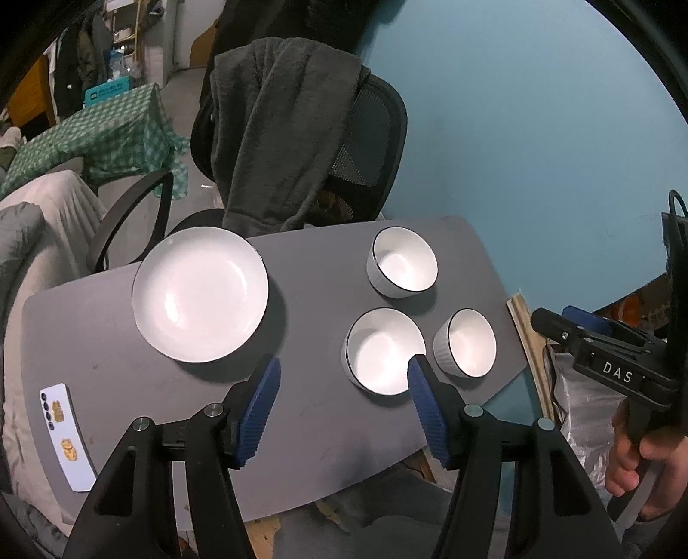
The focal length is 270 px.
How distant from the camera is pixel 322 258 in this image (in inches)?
14.99

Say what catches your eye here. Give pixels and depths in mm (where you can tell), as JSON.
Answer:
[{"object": "dark grey garment", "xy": [279, 129], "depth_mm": 405}, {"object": "office chair", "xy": [365, 142], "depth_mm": 417}, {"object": "white phone", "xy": [64, 434]}, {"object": "blue wall", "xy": [537, 129], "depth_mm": 322}, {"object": "grey table", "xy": [318, 413], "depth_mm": 296}]

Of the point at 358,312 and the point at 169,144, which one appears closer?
the point at 358,312

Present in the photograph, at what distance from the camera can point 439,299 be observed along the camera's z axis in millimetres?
425

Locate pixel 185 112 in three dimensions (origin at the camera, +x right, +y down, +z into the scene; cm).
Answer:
(-107.5, -122.2, 126.3)

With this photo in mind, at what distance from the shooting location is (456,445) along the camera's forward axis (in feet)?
0.209

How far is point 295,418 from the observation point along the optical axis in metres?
0.285

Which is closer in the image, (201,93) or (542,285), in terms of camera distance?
(542,285)

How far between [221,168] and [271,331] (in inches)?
14.97

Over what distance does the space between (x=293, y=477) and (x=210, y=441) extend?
0.868 feet

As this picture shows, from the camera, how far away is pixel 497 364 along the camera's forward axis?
417 mm

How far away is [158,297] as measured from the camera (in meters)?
0.261

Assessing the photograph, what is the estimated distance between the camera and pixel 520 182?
405mm

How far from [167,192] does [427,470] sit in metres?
1.303

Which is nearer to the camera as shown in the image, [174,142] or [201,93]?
[201,93]

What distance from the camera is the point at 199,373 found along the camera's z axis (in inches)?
10.52

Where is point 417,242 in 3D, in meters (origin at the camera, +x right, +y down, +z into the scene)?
(0.115, -0.075, 0.392)

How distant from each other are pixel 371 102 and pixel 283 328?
397 mm
